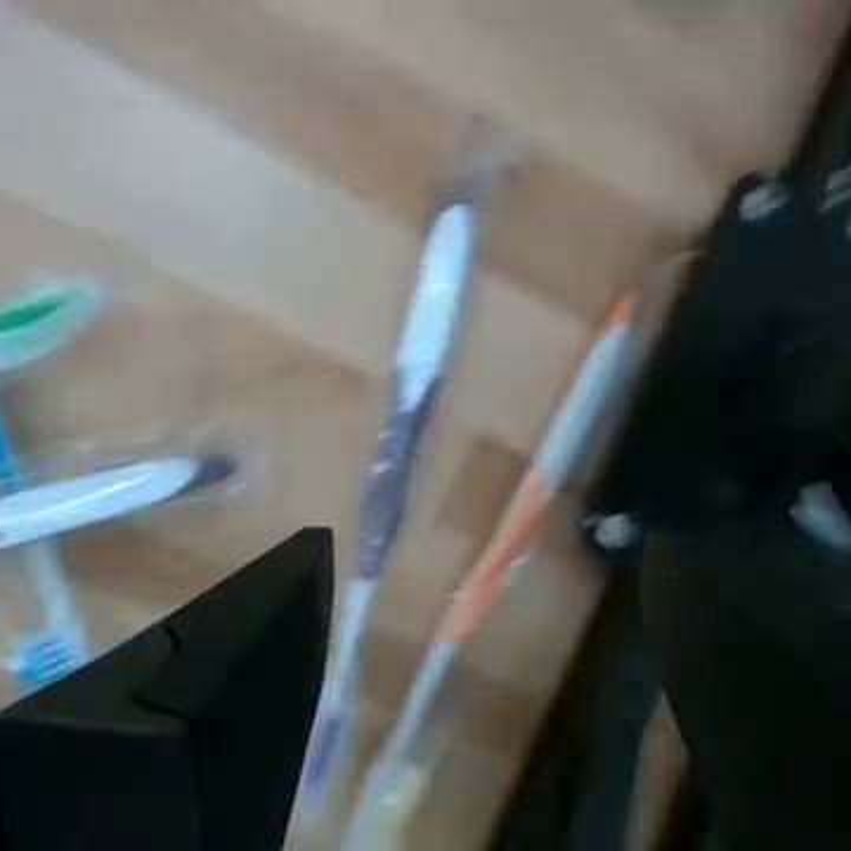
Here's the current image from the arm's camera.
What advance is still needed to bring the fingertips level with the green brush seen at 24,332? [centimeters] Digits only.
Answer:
10.0
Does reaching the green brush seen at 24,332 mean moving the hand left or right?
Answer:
left
